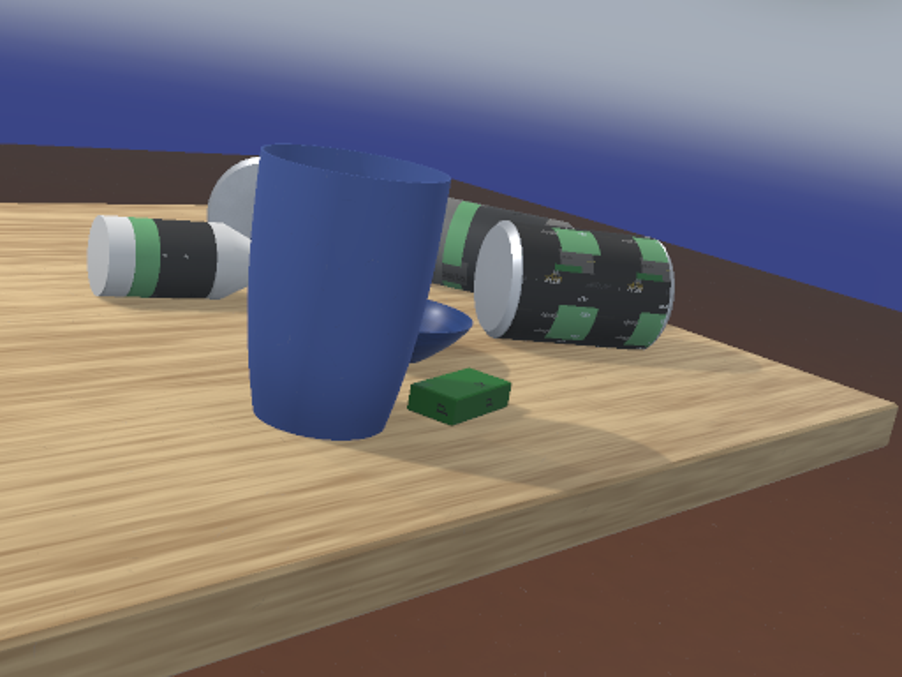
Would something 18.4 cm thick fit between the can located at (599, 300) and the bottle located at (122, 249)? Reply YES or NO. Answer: NO
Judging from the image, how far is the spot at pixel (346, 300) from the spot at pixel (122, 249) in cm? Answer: 22.3 cm
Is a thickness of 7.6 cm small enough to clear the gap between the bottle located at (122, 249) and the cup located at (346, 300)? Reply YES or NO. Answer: YES
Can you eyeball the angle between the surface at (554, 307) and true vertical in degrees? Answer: 10°
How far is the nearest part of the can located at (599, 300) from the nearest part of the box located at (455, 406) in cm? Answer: 9.9 cm
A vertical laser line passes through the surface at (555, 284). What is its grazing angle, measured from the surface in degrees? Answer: 13°
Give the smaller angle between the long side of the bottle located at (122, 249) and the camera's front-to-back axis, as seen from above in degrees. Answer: 57°
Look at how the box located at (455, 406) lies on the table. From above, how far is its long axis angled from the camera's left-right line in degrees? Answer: 57°
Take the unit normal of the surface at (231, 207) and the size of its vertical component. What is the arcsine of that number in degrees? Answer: 0°
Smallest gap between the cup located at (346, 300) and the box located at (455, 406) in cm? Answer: 1.5 cm
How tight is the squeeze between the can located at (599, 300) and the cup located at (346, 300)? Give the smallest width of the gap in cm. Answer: 15.3 cm
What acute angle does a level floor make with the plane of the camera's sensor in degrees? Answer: 75°
